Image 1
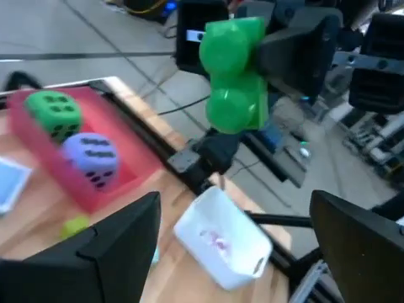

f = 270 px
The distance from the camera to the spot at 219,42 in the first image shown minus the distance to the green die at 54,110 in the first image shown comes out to -14.0 in.
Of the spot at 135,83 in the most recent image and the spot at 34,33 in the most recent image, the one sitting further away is the spot at 135,83 in the most recent image.
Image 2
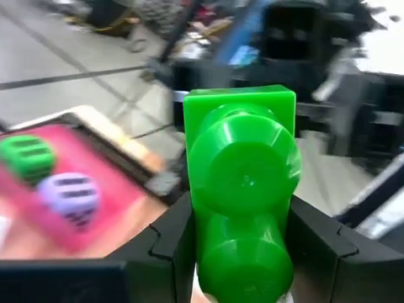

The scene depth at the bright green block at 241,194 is 2.8 in.
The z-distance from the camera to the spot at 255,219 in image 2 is 2.9 in.
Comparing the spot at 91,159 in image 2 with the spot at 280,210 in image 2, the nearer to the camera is the spot at 280,210 in image 2.
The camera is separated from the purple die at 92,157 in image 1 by 18.6 in.
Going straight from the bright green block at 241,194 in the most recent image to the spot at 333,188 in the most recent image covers 201.1 in.
